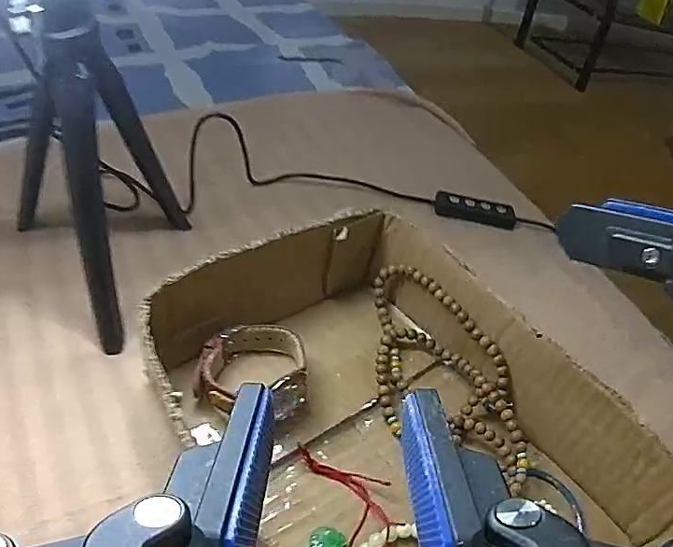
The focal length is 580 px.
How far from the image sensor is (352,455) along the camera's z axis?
0.289m

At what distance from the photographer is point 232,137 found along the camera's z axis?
49.5 cm

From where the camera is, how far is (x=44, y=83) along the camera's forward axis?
26.8cm

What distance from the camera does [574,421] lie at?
0.936 feet

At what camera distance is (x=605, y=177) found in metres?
1.278

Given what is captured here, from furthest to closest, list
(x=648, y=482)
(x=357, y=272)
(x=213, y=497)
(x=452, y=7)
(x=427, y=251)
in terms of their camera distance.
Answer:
(x=452, y=7)
(x=357, y=272)
(x=427, y=251)
(x=648, y=482)
(x=213, y=497)

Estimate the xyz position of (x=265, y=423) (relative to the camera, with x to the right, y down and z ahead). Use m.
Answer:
(-0.014, 0.029, 0.109)

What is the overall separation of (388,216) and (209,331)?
0.127 m

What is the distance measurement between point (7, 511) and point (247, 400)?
206mm

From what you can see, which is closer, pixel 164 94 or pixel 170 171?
pixel 170 171

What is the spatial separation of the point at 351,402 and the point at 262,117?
31.9 cm

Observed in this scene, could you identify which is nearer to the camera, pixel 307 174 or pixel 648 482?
pixel 648 482

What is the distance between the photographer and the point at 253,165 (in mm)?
469

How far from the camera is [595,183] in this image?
125.3 centimetres

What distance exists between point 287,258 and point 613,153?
135.3cm

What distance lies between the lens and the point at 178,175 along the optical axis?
44.2cm

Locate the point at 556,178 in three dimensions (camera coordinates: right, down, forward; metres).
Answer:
(0.501, -0.214, 1.231)

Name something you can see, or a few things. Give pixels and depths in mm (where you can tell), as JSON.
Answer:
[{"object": "cardboard box", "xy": [583, 406], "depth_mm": 280}, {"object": "red cord", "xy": [343, 478]}]
